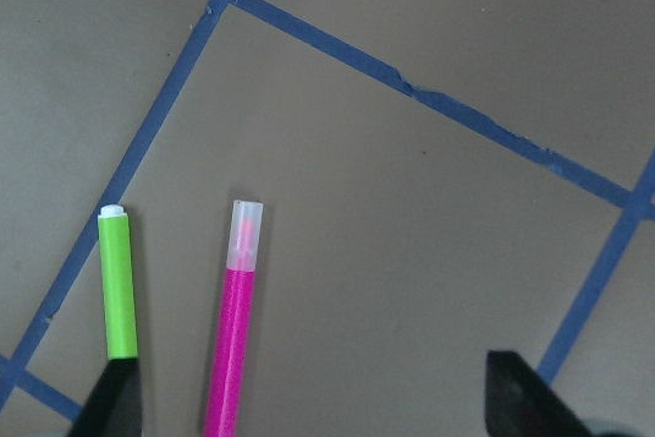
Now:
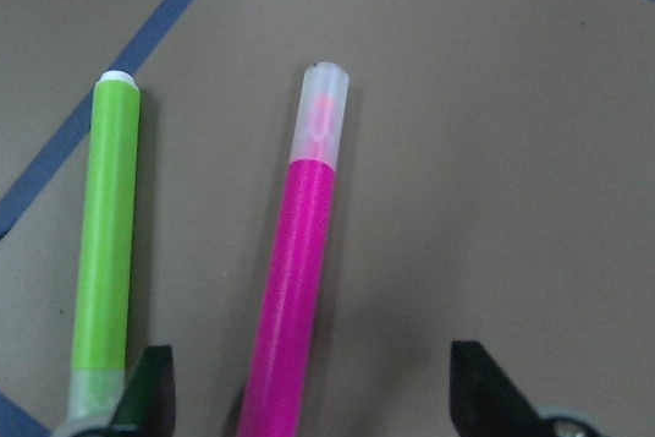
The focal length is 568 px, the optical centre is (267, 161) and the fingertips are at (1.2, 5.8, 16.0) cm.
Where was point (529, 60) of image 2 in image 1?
[385, 182]
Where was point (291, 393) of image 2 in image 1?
[233, 405]
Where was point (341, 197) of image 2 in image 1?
[260, 283]
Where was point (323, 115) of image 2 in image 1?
[245, 237]
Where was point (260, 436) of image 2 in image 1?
[218, 429]
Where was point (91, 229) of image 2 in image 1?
[109, 315]
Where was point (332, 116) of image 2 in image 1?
[251, 237]
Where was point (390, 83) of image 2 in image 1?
[292, 201]
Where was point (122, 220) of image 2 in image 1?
[128, 308]
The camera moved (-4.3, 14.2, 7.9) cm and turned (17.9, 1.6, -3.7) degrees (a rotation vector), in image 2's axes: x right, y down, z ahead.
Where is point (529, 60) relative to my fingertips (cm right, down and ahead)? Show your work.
Same point in image 1: (385, 182)
Lens distortion: small
With the camera's turn undone = (385, 182) rotated by (-17.9, -1.6, 3.7) degrees = (368, 375)
Shift in y = 375 - 60 = 315 px
Pixels from centre = 375 - 161 = 214 px
Depth = (focal length * move down - pixels from centre * move ahead) / shift = (568 * 14.2 - 214 * 7.9) / 315 = (8065.6 - 1690.6) / 315 = 6375 / 315 = 20.2 cm
Right of the camera = (x - centre x) * depth / focal length = (529 - 267) * 20.2 / 568 = 9.3 cm
Down from the camera = (y - centre y) * depth / focal length = (60 - 161) * 20.2 / 568 = -3.6 cm
Offset = (right, down, depth) - fingertips = (9.3, -3.6, 20.2) - (1.2, 5.8, 16.0) = (8.1, -9.4, 4.2) cm
Between the fingers? no
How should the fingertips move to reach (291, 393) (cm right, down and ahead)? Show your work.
Same point in image 1: (233, 405)
Lens distortion: small
With the camera's turn undone = (233, 405) rotated by (-17.9, -1.6, 3.7) degrees = (182, 654)
Shift in y = 654 - 393 = 261 px
Pixels from centre = 654 - 161 = 493 px
Depth = (focal length * move down - pixels from centre * move ahead) / shift = (568 * 14.2 - 493 * 7.9) / 261 = (8065.6 - 3894.7) / 261 = 4170.9 / 261 = 16.0 cm
Right of the camera = (x - centre x) * depth / focal length = (291 - 267) * 16.0 / 568 = 0.7 cm
Down from the camera = (y - centre y) * depth / focal length = (393 - 161) * 16.0 / 568 = 6.5 cm
Offset = (right, down, depth) - fingertips = (0.7, 6.5, 16.0) - (1.2, 5.8, 16.0) = (-0.5, 0.7, 0.0) cm
Between the fingers? yes
